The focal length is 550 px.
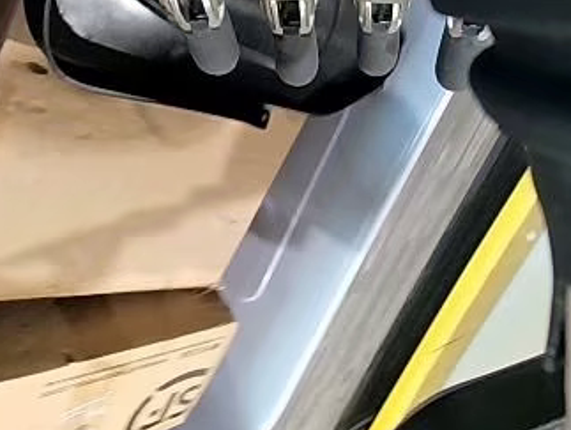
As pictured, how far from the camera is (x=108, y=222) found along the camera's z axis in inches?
17.88

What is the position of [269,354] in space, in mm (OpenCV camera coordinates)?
(-18, 167, 677)

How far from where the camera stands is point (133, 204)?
458 mm

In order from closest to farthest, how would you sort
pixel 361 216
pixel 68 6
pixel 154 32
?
pixel 68 6, pixel 154 32, pixel 361 216

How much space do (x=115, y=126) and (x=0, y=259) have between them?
125 millimetres

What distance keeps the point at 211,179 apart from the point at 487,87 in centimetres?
44.3

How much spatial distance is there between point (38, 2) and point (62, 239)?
0.654 feet

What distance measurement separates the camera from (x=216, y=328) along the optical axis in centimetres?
57.2

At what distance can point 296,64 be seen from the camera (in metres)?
0.174

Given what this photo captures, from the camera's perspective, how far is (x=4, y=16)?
313 millimetres

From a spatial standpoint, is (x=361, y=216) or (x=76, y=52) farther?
(x=361, y=216)

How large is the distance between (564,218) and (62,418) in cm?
50.8

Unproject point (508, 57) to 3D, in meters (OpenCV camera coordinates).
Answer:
(0.027, -0.019, 0.064)

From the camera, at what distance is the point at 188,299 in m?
0.576

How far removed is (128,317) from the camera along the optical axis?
1.697ft

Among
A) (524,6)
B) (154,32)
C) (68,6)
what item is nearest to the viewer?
(524,6)

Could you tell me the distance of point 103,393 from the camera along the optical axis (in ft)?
1.669

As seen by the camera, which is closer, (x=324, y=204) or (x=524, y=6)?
(x=524, y=6)

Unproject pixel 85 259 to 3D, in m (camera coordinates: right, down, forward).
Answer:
(-0.160, 0.035, 0.465)

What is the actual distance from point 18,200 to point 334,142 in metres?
0.336

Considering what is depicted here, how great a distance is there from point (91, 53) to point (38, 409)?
0.288 metres

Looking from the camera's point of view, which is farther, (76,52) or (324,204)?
(324,204)

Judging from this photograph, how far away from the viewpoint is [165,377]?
56.6 cm
